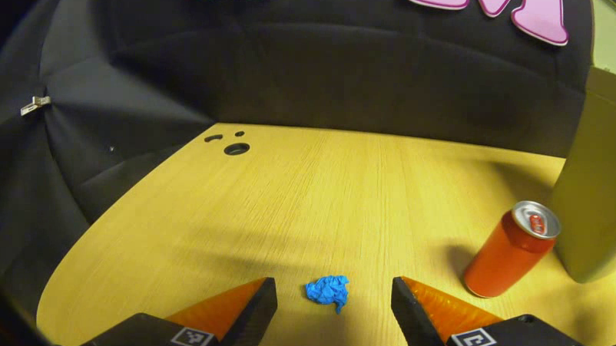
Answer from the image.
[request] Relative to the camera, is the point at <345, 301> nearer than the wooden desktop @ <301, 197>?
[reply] yes
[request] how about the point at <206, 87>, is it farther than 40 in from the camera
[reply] no
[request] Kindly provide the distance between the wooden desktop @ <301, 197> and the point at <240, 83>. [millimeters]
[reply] 322 mm
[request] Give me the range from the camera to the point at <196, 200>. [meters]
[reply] 0.355 m
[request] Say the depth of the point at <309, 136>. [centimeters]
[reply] 54.8 cm
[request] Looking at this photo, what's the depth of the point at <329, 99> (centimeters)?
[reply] 48.3 cm
